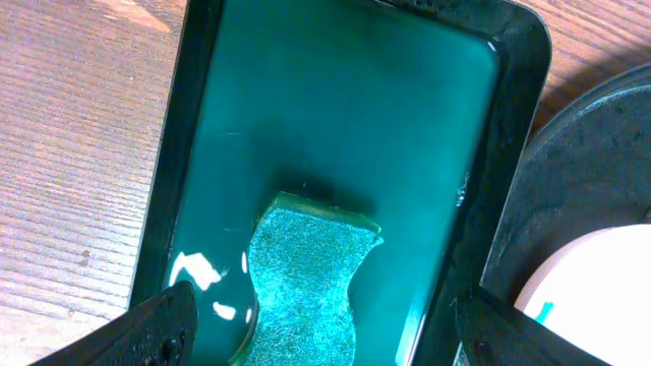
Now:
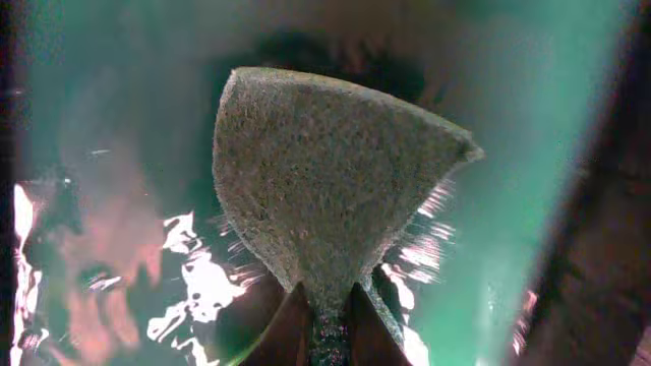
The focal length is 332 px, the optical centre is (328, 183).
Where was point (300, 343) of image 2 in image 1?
on the gripper
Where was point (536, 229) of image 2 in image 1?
[438, 242]
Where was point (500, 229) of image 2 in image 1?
[420, 241]
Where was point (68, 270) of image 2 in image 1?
[190, 253]
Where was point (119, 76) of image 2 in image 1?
[237, 154]
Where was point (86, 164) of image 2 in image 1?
[212, 196]
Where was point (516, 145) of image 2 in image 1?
[427, 198]
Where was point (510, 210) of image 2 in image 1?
[425, 231]
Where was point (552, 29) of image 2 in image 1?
[443, 145]
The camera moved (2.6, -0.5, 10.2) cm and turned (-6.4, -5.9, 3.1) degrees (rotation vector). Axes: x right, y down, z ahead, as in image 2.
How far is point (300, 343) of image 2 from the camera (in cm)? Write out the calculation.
In image 1: it moves with the camera, so can't triangulate
Depth ≈ 6.4 cm
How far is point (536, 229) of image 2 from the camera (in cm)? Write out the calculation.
In image 1: (438, 242)
Lens distortion: small
Without the rotation = (438, 242) rotated by (6.4, 5.9, -3.1) degrees = (478, 199)
Parallax in x = 478 - 536 = -58 px
Pixels from centre = 478 - 328 = 150 px
Depth = (focal length · move right - pixels from centre · move ahead) / parallax = (332 · 2.6 - 150 · 10.2) / (-58) = (863.2 - 1530) / (-58) = -666.8 / (-58) = 11.5 cm
